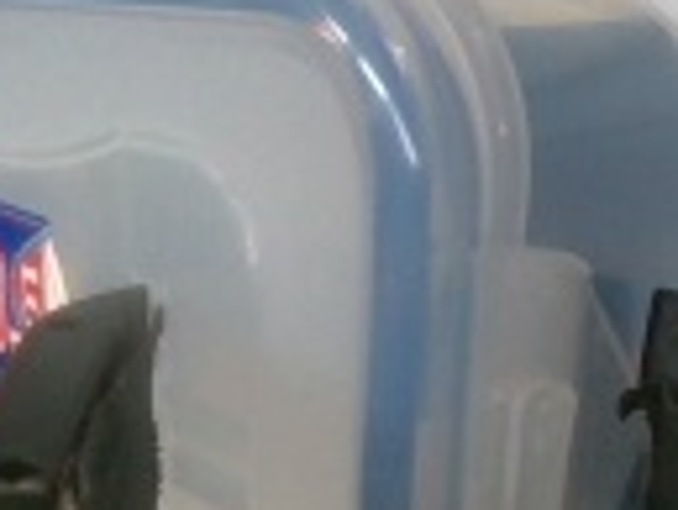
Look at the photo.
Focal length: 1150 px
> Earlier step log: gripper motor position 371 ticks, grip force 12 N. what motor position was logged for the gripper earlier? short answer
371 ticks
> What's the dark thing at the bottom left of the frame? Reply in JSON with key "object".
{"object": "gripper finger"}
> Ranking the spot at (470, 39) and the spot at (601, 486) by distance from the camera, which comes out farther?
The spot at (601, 486).
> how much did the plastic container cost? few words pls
can't tell from the photo
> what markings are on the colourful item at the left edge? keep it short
red and white markings, blue top
